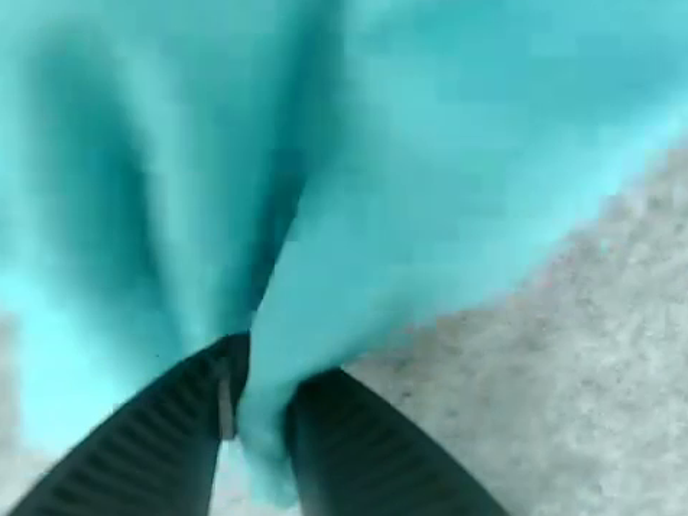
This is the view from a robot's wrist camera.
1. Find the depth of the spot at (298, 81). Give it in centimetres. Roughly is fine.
13 centimetres
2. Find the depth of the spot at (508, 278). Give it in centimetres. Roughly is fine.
16 centimetres
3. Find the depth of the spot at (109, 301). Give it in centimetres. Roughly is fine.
15 centimetres
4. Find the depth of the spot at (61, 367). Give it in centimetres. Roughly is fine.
16 centimetres
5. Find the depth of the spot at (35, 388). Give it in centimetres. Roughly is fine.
17 centimetres
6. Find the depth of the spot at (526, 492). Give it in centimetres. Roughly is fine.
21 centimetres
